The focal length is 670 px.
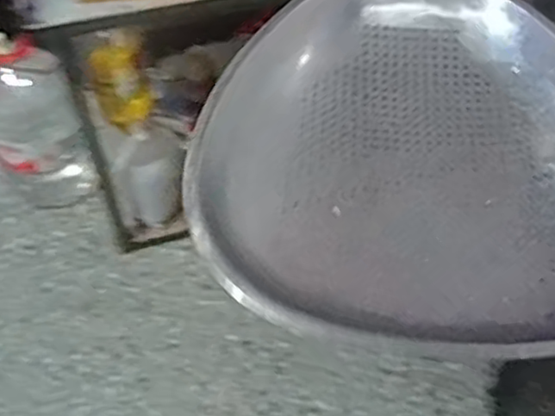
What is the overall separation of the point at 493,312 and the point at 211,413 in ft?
3.220

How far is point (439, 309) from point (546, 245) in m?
0.118

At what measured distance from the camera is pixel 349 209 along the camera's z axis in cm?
60.8

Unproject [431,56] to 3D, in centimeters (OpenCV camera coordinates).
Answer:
(16.1, -15.8, 70.0)

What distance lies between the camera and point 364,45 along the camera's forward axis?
0.703 meters

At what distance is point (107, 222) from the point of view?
169.6cm

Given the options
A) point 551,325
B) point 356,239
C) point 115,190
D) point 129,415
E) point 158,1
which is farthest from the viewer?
point 115,190

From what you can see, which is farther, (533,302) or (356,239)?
(356,239)

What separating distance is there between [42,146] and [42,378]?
1.781 feet

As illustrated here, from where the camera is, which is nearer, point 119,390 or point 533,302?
point 533,302

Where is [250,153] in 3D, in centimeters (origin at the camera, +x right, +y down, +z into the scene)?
(-2.4, -4.8, 59.4)

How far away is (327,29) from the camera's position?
27.05 inches

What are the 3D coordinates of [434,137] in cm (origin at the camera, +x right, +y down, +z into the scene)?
(15.5, -6.9, 65.8)

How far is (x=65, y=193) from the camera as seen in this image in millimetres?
1768

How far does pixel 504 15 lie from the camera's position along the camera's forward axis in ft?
2.273

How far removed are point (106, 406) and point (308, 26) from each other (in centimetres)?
101.5

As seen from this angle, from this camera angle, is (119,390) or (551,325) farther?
(119,390)

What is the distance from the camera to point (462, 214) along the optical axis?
2.010 ft

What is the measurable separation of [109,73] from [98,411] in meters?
0.871

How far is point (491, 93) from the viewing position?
0.676 m

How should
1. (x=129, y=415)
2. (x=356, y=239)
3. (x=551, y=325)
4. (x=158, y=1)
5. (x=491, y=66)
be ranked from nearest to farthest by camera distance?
(x=551, y=325), (x=356, y=239), (x=491, y=66), (x=158, y=1), (x=129, y=415)

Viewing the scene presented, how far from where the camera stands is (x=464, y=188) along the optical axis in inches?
24.70

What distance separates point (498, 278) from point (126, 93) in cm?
145.9
